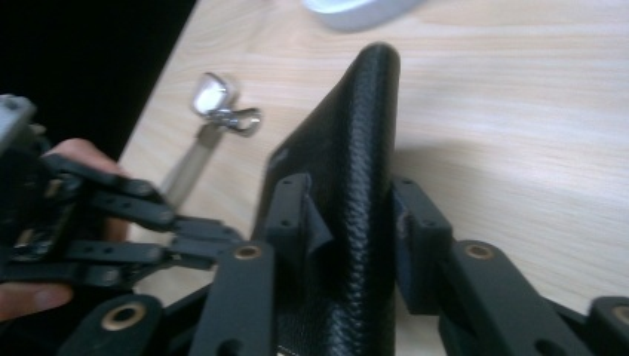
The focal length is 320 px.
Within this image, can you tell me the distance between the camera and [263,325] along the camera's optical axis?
0.163 feet

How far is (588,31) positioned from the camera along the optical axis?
4.29 inches

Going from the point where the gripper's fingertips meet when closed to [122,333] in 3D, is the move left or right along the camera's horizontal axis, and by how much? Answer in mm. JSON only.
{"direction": "left", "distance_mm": 40}

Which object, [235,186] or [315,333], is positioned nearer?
[315,333]

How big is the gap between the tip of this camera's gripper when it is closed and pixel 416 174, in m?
0.041

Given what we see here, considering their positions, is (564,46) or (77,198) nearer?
(564,46)

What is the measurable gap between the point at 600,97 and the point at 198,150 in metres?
0.256

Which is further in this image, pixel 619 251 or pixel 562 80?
pixel 562 80

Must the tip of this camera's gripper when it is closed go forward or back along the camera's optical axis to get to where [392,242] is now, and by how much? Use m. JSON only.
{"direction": "back", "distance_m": 0.029}

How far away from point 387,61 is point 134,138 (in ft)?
1.540

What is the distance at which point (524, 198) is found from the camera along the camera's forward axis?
104 millimetres

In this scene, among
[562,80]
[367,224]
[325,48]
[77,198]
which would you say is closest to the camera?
[367,224]

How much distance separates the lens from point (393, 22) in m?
0.177

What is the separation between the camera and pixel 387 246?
0.083 m

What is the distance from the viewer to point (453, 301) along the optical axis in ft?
0.216

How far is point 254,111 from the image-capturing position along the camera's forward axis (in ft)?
0.807

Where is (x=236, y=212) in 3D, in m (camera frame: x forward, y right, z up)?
(0.215, -0.051, -0.023)

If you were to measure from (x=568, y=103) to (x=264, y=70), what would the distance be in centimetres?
21.2

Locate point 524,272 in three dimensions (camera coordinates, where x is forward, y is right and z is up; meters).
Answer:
(0.097, 0.063, -0.028)

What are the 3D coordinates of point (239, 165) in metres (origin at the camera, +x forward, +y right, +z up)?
(0.234, -0.054, 0.009)

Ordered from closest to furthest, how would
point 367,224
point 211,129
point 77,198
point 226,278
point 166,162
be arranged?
point 226,278, point 367,224, point 77,198, point 211,129, point 166,162

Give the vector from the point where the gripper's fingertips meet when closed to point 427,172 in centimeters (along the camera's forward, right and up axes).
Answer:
(1.8, 3.7, 0.9)

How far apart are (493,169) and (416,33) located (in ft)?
0.286

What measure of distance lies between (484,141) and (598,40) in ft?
0.151

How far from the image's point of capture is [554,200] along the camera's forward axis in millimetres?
98

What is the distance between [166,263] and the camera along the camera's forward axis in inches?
6.61

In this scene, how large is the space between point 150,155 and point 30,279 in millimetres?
260
